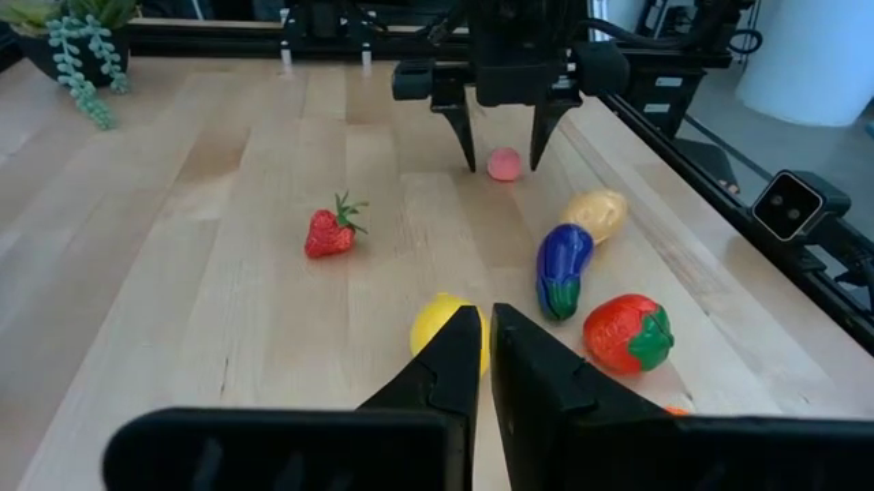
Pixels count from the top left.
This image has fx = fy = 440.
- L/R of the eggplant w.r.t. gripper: Right
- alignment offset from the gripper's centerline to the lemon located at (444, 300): 9 millimeters to the left, 52 millimeters down
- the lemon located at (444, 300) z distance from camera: 239 millimeters
